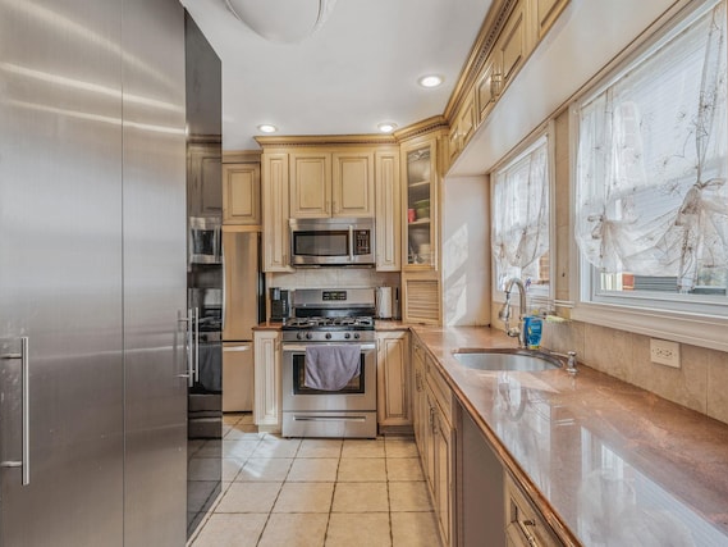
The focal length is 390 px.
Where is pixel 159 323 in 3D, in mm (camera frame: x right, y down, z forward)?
(-772, 188, 1460)

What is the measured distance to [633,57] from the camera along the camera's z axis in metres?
1.38

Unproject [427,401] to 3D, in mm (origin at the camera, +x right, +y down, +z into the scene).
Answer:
(372, 741, 2231)

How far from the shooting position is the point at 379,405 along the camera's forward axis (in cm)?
320

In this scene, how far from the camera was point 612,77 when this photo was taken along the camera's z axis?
1501 mm

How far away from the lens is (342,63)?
7.26 feet

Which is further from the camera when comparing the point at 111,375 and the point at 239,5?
the point at 239,5

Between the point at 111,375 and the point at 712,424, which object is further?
the point at 111,375

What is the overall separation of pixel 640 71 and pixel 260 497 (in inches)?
110

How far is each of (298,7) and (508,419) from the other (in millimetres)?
1723

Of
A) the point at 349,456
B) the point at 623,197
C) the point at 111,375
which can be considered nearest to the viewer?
the point at 111,375

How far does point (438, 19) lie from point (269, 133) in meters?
1.93

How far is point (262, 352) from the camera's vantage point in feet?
10.8

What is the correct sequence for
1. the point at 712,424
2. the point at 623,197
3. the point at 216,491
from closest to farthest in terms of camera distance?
the point at 712,424 → the point at 623,197 → the point at 216,491

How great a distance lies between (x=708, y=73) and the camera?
1.03 meters

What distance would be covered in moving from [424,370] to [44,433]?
1913mm

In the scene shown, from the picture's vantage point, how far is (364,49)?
2074 millimetres

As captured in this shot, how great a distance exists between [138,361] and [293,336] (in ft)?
6.06

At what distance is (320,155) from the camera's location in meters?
3.49

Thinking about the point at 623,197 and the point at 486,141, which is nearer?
the point at 623,197

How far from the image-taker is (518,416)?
1088mm

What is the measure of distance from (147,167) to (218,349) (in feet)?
3.12

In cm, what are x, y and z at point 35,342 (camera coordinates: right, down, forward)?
(-78, 16, 93)
